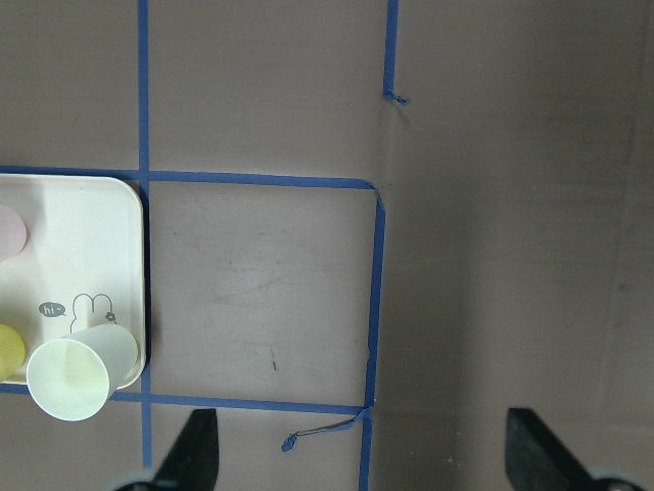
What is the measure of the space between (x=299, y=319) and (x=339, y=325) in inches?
1.65

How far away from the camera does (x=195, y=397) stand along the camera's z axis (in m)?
0.51

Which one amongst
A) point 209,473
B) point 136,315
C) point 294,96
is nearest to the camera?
point 209,473

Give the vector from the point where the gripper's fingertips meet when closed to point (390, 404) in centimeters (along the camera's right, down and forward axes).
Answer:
(5.2, 10.9, 34.1)

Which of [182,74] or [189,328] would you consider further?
[189,328]

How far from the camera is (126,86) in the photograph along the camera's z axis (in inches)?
18.34

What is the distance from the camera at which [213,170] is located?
474 millimetres

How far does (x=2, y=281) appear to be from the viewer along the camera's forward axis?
49.9 centimetres

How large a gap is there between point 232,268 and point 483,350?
10.72 inches

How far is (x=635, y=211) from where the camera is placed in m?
0.46

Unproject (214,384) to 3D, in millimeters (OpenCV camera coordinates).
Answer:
(-123, 146, 506)

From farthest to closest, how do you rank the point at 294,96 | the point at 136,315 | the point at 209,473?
the point at 136,315 → the point at 294,96 → the point at 209,473

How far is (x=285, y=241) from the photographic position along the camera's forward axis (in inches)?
18.96

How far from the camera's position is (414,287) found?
1.583 ft

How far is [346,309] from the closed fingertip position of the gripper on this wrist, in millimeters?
329

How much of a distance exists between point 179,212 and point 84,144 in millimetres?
116

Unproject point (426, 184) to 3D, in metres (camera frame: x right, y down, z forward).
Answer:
(0.096, -0.062, 0.467)

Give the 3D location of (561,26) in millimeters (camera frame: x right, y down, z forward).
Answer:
(217, -207, 442)

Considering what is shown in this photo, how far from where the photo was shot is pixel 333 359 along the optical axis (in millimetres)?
497

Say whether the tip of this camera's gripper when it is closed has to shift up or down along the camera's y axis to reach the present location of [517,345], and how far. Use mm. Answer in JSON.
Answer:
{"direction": "down", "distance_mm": 43}

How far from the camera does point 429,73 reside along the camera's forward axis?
17.82 inches

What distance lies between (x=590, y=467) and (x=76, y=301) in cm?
57.3

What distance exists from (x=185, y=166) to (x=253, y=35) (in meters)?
0.14

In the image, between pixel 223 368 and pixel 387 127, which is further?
pixel 223 368

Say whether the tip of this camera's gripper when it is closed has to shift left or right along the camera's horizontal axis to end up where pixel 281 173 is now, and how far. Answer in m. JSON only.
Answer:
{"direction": "left", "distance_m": 0.060}

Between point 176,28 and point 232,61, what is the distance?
0.06m

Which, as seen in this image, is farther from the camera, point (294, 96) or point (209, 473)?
point (294, 96)
